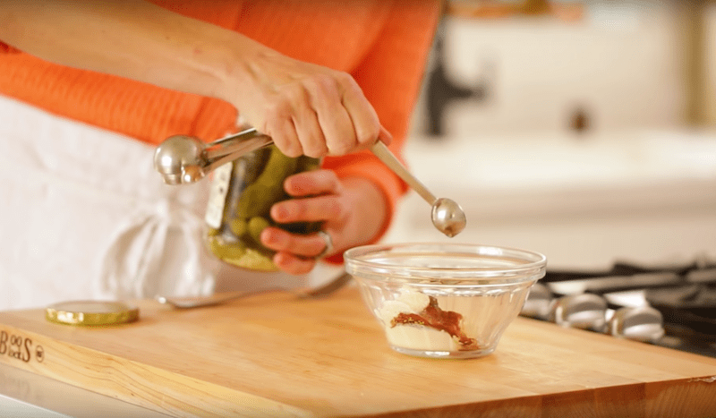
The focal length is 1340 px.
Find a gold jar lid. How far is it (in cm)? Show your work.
Location: (91, 312)
Opposite edges: (45, 312), (139, 312)
Span in the image = 139 - 45 = 94 px
Real span: about 6.9 cm
Depth = focal length * real span / span in the image = 1340 * 6.9 / 94 = 98.4 cm
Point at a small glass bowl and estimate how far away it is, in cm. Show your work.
Location: (444, 294)
Opposite edges: (362, 292), (526, 295)
Span in the image = sqrt((526 - 362)^2 + (295 - 292)^2) = 164 px
Real span: about 11.0 cm
Depth = focal length * real span / span in the image = 1340 * 11.0 / 164 = 89.9 cm
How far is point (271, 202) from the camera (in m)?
1.024
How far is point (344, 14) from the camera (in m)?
1.195
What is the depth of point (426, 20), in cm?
128.1
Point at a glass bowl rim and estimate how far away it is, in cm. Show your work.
Location: (451, 273)
Opposite edges: (345, 262), (544, 266)
Span in the image = sqrt((544 - 345)^2 + (266 - 262)^2) = 199 px
Real span: about 13.4 cm
Depth = focal length * real span / span in the image = 1340 * 13.4 / 199 = 90.2 cm
